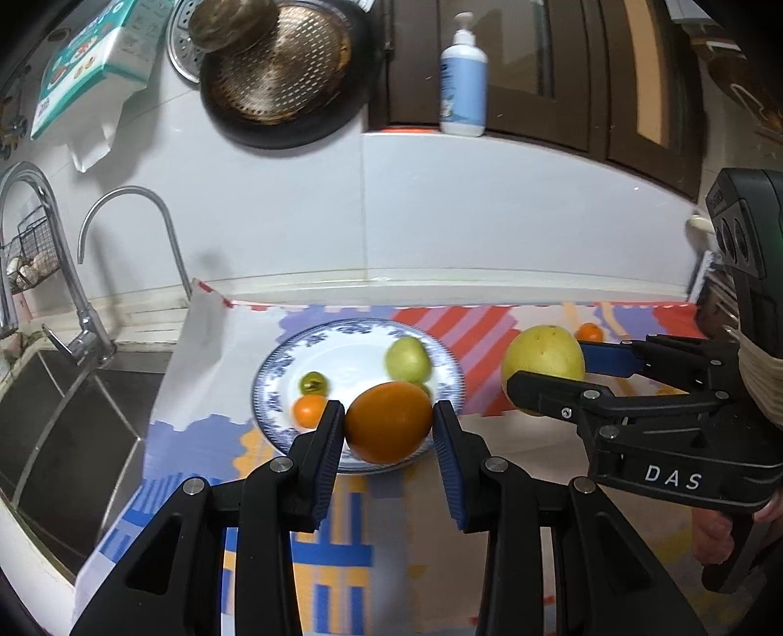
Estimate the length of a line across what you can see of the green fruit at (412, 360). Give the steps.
True size ≈ 4.3 cm
Endpoints: (385, 360), (429, 360)
Size in pixels = 429 - 385 = 44 px
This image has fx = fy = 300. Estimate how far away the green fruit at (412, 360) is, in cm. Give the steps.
Distance = focal length * true size / size in pixels = 300 * 4.3 / 44 = 29.3 cm
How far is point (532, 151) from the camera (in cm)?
30.7
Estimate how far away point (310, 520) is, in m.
0.063
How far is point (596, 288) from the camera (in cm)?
41.4
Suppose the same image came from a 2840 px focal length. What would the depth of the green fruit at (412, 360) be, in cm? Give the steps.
Distance = focal length * true size / size in pixels = 2840 * 4.3 / 44 = 277.5 cm
